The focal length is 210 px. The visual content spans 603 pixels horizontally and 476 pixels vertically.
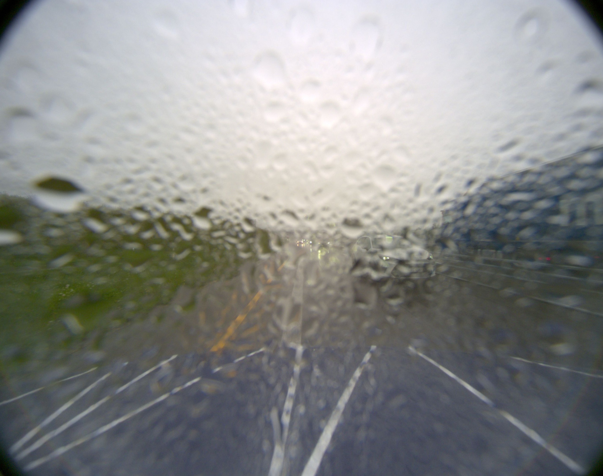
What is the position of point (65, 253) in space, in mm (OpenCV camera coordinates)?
(-22747, 1290, 20272)

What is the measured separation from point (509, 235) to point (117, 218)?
38.6 m

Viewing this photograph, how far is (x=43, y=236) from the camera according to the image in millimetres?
20419

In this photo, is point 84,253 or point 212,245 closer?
point 84,253

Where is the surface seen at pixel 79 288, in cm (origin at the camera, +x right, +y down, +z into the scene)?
(-912, 197, 867)

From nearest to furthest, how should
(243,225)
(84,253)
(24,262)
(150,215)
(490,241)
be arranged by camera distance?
(490,241) → (24,262) → (84,253) → (150,215) → (243,225)

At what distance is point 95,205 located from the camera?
28154 millimetres

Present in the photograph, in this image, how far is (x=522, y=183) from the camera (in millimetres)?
8334

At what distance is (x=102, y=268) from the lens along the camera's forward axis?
1416 centimetres

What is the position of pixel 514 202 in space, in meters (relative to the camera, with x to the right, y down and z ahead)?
(8.67, -1.54, 8.67)

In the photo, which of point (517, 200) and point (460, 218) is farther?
point (460, 218)

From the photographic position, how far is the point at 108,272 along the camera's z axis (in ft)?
45.0

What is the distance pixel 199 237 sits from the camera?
116 ft

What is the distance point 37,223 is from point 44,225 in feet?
2.05

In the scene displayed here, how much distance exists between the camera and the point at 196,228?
1501 inches

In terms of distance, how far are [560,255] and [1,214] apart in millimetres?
40406

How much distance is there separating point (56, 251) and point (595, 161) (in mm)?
34961

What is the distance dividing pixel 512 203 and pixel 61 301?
53.6 ft

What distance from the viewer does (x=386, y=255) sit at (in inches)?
303

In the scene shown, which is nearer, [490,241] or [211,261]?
[490,241]

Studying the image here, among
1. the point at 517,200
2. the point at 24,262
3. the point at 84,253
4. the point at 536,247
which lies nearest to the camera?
the point at 536,247

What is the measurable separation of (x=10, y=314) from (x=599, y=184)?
1655 centimetres

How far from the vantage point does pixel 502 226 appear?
928 centimetres
